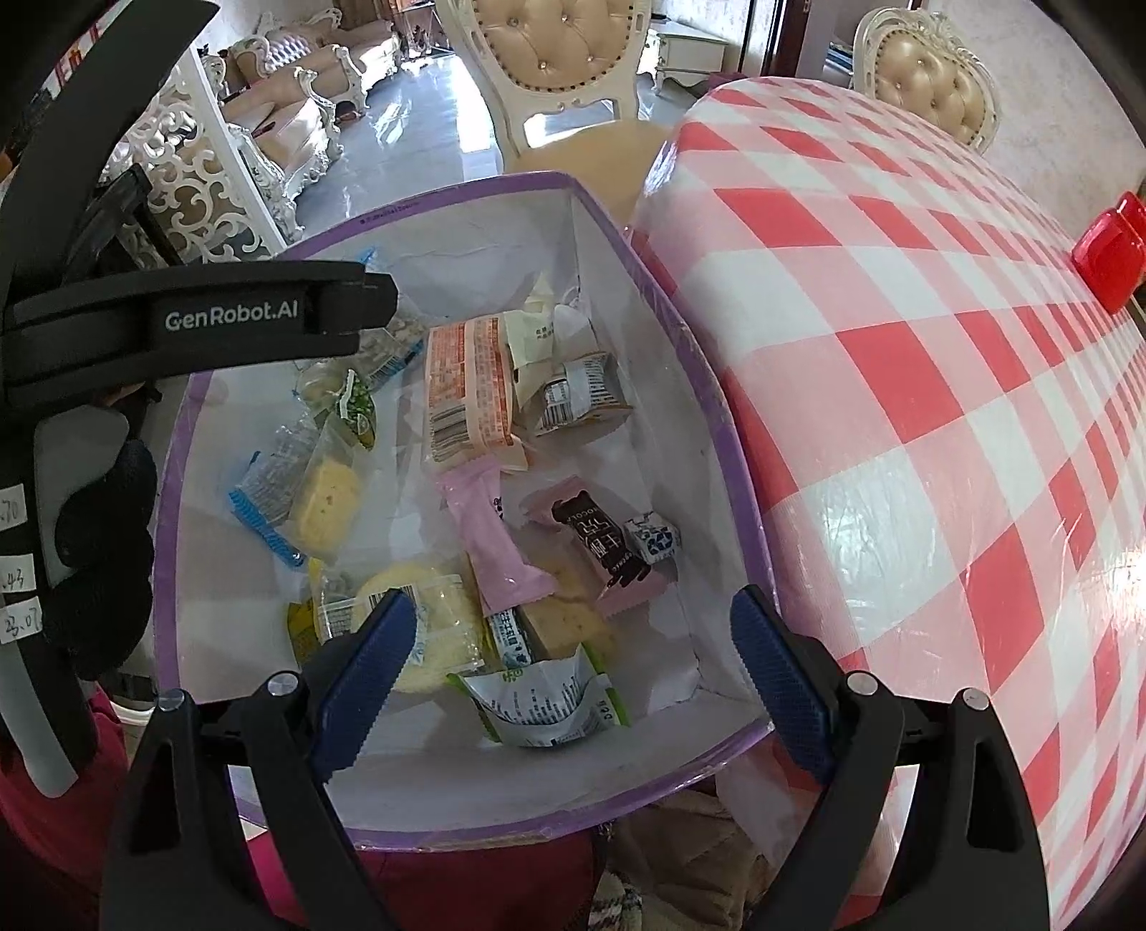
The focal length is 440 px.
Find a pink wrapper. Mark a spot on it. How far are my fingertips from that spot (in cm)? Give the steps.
Where the fingertips would meet: pixel (578, 598), depth ≈ 12.9 cm
Pink wrapper: pixel (502, 551), depth ≈ 21.1 cm
Ahead = object depth - fingertip depth = 21.1 - 12.9 = 8.2 cm
Right of the fingertips ≈ -3.6 cm
Down from the fingertips ≈ 0.0 cm
Distance = sqrt(ahead^2 + right^2 + down^2) = sqrt(8.2^2 + (-3.6)^2 + 0.0^2) = 9.0 cm
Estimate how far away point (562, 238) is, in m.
0.273
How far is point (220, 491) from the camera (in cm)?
19.2
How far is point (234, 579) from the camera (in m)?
0.189
